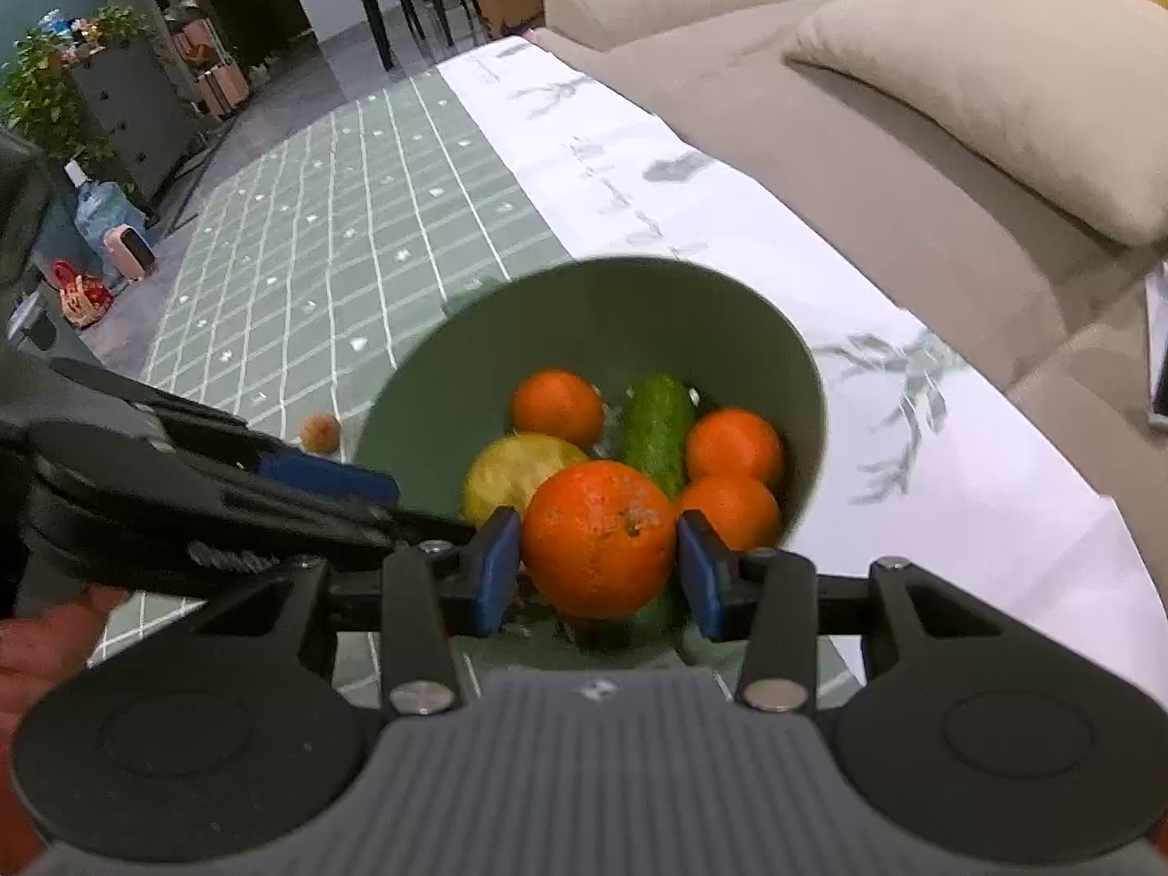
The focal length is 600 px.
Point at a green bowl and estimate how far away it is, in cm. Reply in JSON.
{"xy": [616, 322], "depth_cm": 30.6}
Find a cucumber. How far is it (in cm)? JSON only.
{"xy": [660, 409], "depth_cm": 27.8}
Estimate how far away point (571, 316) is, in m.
0.307
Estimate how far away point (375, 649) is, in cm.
26.7
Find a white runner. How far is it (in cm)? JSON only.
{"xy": [938, 475], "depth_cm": 25.6}
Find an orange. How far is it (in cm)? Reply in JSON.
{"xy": [598, 543], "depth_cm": 13.0}
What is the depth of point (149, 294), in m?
1.738
